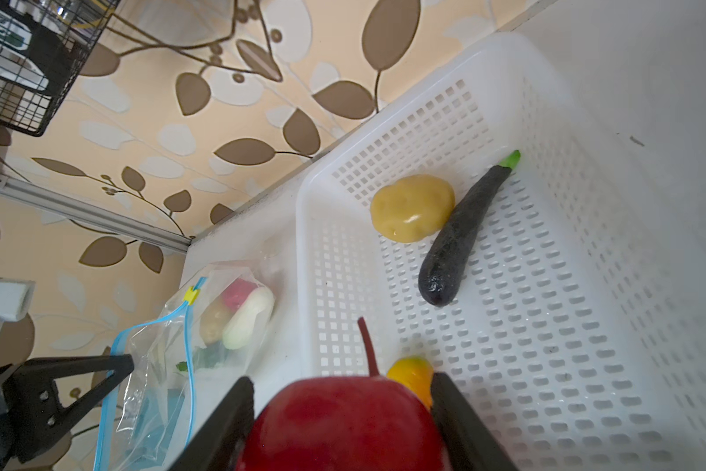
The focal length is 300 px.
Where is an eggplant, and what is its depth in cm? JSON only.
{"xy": [441, 271], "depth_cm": 27.8}
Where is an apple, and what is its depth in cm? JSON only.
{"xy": [344, 434], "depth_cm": 6.8}
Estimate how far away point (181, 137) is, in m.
0.543
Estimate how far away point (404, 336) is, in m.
0.322
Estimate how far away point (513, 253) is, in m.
0.278
